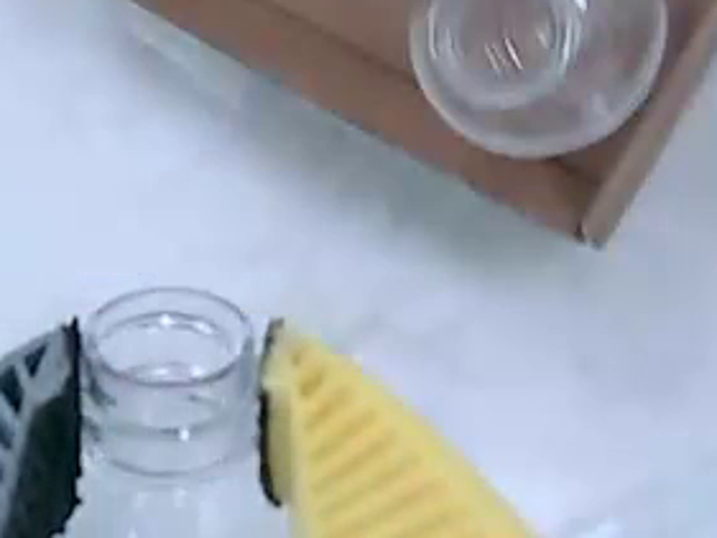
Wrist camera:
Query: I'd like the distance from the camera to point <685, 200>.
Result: Point <685, 200> has a depth from the camera of 27.9 cm.
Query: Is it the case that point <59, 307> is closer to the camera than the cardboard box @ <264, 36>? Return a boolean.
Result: false
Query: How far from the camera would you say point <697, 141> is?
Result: The scene depth at point <697, 141> is 27.5 cm.
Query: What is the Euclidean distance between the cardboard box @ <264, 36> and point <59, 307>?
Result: The straight-line distance between the cardboard box @ <264, 36> and point <59, 307> is 12.3 cm.
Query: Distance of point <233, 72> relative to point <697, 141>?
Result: The real-world distance between point <697, 141> and point <233, 72> is approximately 11.7 cm.
